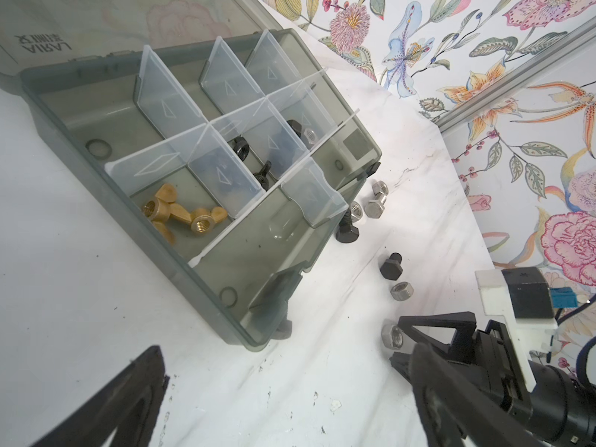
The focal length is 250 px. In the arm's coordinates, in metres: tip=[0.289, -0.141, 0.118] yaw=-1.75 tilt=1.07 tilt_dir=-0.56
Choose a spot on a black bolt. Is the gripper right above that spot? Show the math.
Black bolt: pixel (390, 269)
Going straight down, the gripper lands at: (194, 360)
Gap right in the image ~ 0.230 m
Gap up in the image ~ 0.097 m
Image right, in the arm's axes = (cos(yaw), sin(yaw)) = (cos(-1.75), sin(-1.75)) = (-0.178, -0.984)
Image up, in the arm's axes = (-sin(yaw), cos(yaw)) = (0.984, -0.178)
Move = gap right * image right + gap up * image up = 0.230 * (-0.178, -0.984) + 0.097 * (0.984, -0.178) = (0.055, -0.244) m
New position = tip + move = (0.289, -0.141) + (0.055, -0.244) = (0.344, -0.385) m
Distance to move = sqrt(0.055**2 + (-0.244)**2) = 0.250 m
Lined up (within 0.02 m)? 0.250 >= 0.02, so no
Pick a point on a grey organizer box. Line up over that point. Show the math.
Grey organizer box: pixel (166, 103)
Going straight down, the gripper lands at: (194, 360)
Gap right in the image ~ -0.061 m
Gap up in the image ~ 0.162 m
Image right, in the arm's axes = (cos(yaw), sin(yaw)) = (cos(-1.75), sin(-1.75)) = (-0.178, -0.984)
Image up, in the arm's axes = (-sin(yaw), cos(yaw)) = (0.984, -0.178)
Move = gap right * image right + gap up * image up = -0.061 * (-0.178, -0.984) + 0.162 * (0.984, -0.178) = (0.170, 0.031) m
New position = tip + move = (0.289, -0.141) + (0.170, 0.031) = (0.459, -0.110) m
Distance to move = sqrt(0.170**2 + 0.031**2) = 0.173 m
Lined up before the move (within 0.02 m)? 0.173 >= 0.02, so no
